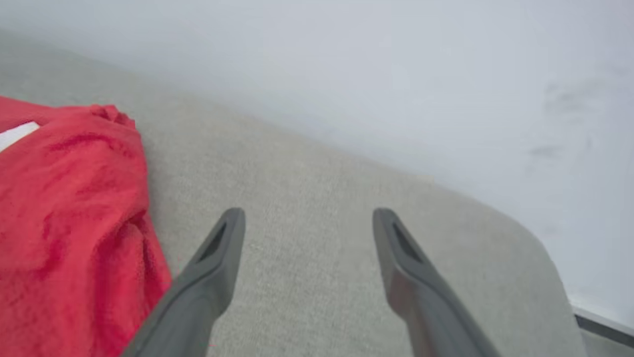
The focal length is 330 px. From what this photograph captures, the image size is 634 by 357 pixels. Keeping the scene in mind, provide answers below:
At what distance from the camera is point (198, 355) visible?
6.9 centimetres

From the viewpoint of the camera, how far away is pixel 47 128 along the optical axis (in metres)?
0.246

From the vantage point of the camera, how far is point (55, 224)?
0.205 meters

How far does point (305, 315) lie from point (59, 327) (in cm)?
15.9

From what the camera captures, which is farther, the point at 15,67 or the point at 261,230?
the point at 15,67

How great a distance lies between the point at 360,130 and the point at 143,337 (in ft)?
1.893

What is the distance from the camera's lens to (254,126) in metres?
0.427

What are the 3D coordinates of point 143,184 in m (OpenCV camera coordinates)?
(-0.142, 0.005, 0.261)

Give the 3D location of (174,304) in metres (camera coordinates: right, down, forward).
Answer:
(-0.033, 0.029, 0.071)

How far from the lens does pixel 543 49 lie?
1.535 feet

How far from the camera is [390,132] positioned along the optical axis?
0.601 meters

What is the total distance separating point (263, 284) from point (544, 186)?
0.560m

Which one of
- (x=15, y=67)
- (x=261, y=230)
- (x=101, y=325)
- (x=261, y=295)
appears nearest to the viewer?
(x=101, y=325)

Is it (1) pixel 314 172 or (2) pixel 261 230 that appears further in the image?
(1) pixel 314 172

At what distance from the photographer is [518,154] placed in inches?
22.22

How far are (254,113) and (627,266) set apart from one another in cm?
80.5

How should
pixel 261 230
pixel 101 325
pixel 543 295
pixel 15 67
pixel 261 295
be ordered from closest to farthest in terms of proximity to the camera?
pixel 101 325
pixel 261 295
pixel 261 230
pixel 543 295
pixel 15 67

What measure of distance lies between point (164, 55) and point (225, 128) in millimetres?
335

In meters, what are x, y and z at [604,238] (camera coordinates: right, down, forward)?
(0.548, 0.114, 0.615)

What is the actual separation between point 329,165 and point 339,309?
0.615ft

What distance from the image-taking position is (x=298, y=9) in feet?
1.702

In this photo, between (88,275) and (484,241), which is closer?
(88,275)

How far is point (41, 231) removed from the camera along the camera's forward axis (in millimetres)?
199
